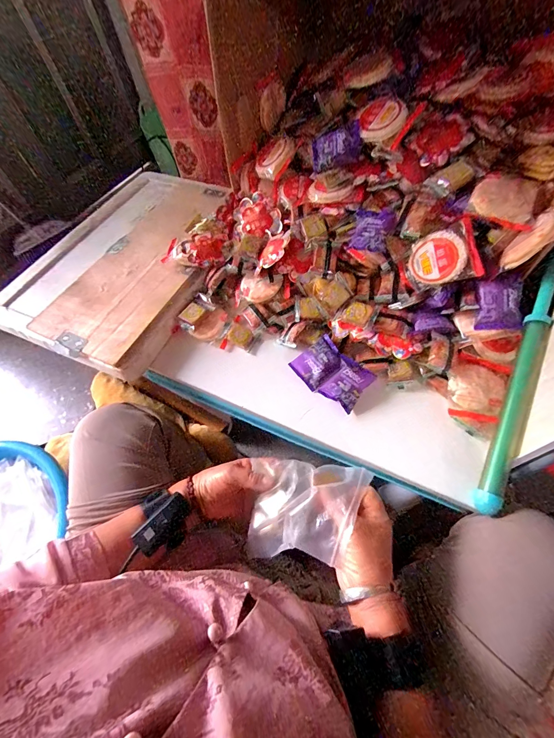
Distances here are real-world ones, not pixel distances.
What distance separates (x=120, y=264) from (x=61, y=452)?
39.3 centimetres

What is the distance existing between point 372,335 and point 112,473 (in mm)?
451

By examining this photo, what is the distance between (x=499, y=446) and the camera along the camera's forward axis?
0.41 meters

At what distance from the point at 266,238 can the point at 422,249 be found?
28.6cm

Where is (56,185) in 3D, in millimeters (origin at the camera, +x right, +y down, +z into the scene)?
(-944, -787, 1352)

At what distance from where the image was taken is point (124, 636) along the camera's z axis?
0.747 feet

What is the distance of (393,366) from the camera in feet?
1.68

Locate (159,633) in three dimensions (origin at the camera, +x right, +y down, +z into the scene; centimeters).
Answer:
(-8.7, 19.7, 23.4)

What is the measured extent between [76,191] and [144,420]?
4.671 ft

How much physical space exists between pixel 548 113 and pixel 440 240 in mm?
249

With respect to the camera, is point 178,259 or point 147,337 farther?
point 178,259

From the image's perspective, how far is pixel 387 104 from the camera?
0.50 m

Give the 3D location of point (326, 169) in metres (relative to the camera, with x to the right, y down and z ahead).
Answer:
(0.084, -0.342, 0.540)

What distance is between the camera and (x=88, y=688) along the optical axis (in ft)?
0.63

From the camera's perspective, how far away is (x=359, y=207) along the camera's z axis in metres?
0.54

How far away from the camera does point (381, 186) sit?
52.8cm

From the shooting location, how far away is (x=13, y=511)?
53.3cm

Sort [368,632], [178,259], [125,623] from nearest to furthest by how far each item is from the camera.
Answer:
[125,623] < [368,632] < [178,259]

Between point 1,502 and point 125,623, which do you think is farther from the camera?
point 1,502

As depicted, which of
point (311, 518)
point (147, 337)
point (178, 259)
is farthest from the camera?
point (178, 259)

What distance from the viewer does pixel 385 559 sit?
343 mm

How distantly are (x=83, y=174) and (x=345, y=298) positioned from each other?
1335 millimetres

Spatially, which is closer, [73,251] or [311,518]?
[311,518]
